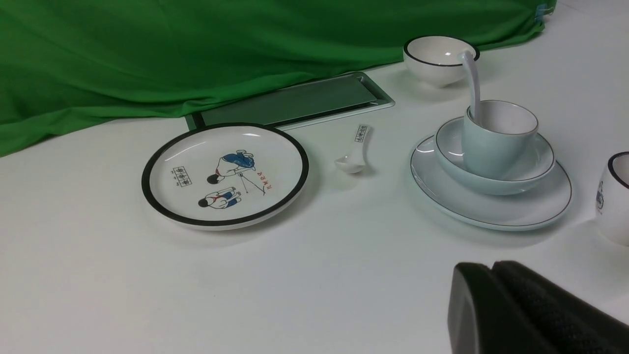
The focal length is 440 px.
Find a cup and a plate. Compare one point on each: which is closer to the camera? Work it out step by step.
Cup: at (485, 155), depth ≈ 47.5 cm
Plate: at (226, 175), depth ≈ 53.2 cm
Comparison: 47.5 < 53.2
Closer to the camera: cup
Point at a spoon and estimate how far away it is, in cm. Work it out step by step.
Position in the image: (464, 57)
Opposite edges: (464, 50), (479, 116)
Size in the image = √((479 − 464)² + (116 − 50)²) = 68 px
True size ≈ 7.3 cm
Depth = focal length × true size / size in the image = 440 × 7.3 / 68 = 47.2 cm
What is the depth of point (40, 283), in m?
0.422
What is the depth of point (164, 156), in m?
0.542
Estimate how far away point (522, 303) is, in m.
0.098
